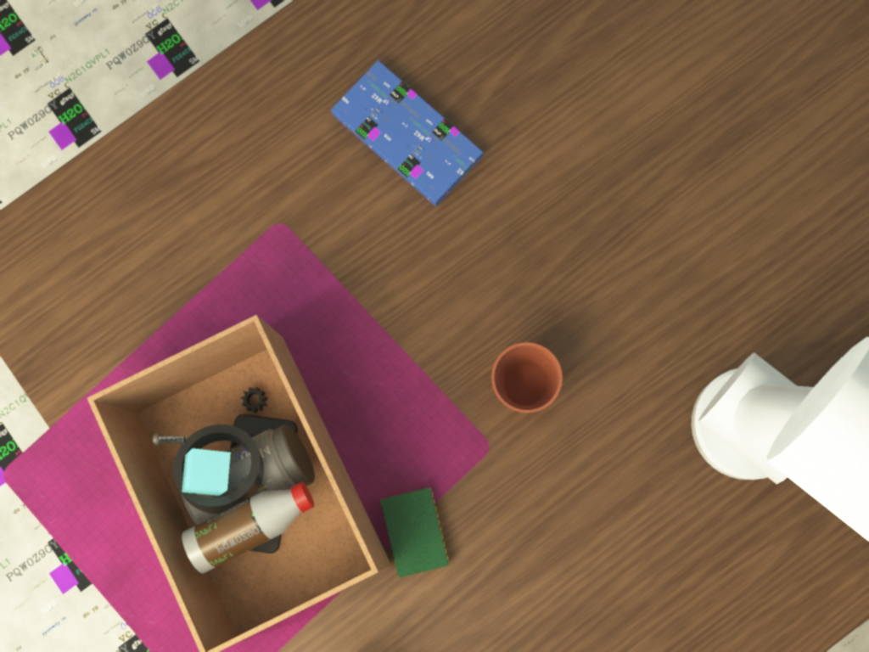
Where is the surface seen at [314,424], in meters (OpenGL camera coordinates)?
(-0.132, -0.109, -1.376)

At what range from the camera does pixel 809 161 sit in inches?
59.38

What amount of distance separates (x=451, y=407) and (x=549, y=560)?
21.2 centimetres

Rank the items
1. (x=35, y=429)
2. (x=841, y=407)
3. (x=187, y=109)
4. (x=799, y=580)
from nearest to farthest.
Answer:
(x=841, y=407), (x=799, y=580), (x=187, y=109), (x=35, y=429)

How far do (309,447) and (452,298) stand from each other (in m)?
0.246

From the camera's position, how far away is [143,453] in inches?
56.41

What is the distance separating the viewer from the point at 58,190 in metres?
1.547

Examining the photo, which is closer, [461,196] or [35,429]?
[461,196]

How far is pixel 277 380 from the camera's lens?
4.905ft

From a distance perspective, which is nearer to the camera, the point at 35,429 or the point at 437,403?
the point at 437,403

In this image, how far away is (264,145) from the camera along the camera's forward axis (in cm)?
154.3

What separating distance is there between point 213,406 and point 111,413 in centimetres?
14.6

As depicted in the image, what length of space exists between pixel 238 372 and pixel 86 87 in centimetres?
97.9

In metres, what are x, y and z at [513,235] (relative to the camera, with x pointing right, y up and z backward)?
(0.096, 0.109, -1.512)

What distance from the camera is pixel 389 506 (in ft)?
4.741

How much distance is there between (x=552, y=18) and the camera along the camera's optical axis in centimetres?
155.0

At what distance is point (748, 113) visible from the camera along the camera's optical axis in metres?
1.521

